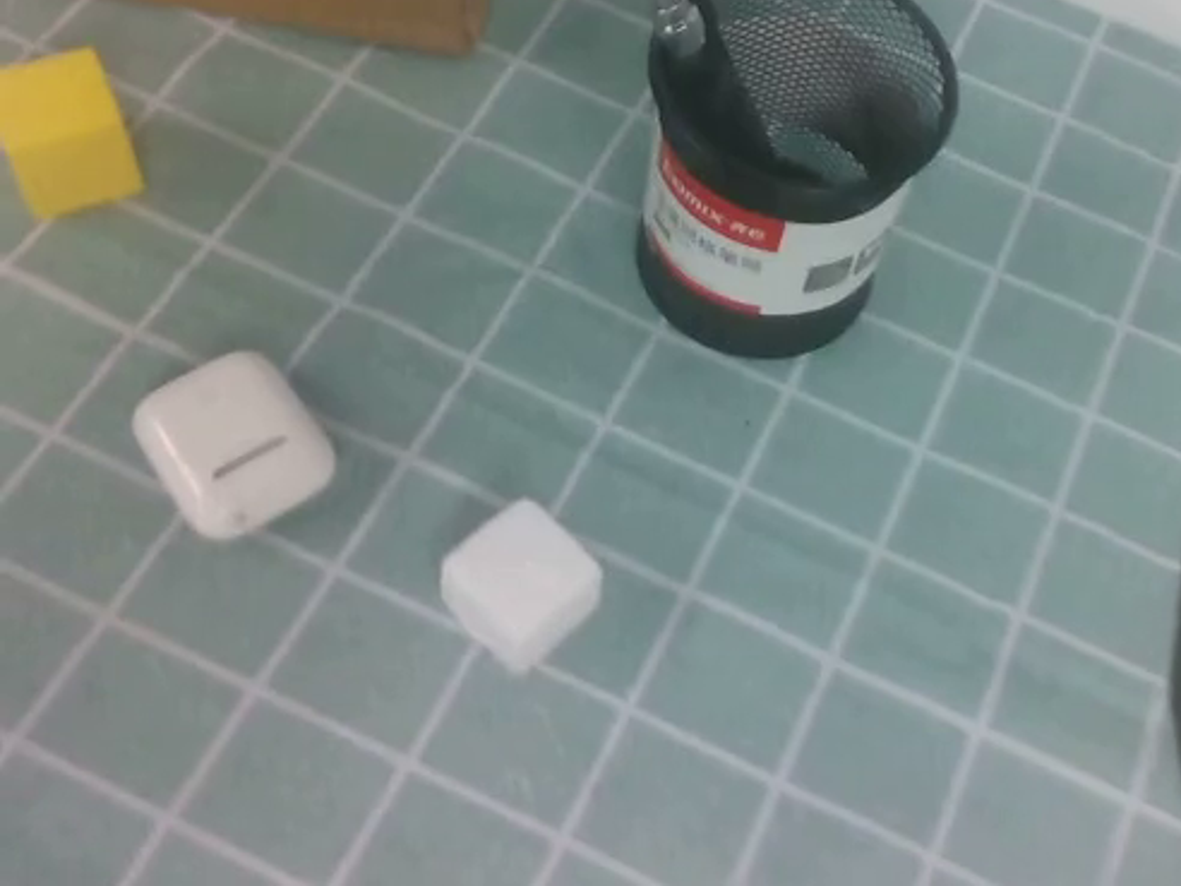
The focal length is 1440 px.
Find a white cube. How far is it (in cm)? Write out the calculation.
Location: (522, 579)
Endpoints: (469, 635), (571, 533)
Size in the image = √((571 - 469)² + (635 - 533)²) = 144 px
Real size ≈ 4.4 cm
Depth = focal length × real size / size in the image = 1440 × 4.4 / 144 = 44.0 cm
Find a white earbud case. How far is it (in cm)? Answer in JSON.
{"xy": [231, 440], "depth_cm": 44.8}
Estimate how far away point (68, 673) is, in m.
0.428
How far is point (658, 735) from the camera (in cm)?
45.6
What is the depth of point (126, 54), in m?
0.569
